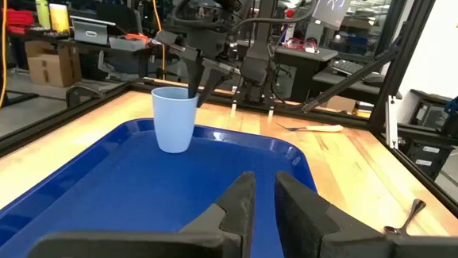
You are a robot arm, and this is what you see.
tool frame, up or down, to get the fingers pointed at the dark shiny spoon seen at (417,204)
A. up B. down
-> B.
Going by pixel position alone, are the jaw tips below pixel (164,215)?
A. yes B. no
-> B.
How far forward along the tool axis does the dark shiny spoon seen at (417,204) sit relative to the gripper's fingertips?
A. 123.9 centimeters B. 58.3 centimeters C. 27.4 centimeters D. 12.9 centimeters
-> C.
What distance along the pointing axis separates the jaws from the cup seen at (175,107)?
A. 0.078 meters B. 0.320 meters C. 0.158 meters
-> B.
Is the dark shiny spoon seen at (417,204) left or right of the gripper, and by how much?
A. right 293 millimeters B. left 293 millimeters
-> A.
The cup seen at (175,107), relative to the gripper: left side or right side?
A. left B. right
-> A.
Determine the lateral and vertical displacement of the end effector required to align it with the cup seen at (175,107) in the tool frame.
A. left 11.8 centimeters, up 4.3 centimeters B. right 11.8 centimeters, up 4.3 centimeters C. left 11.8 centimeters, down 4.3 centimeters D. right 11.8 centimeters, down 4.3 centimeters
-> C.
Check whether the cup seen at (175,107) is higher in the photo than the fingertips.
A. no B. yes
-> B.
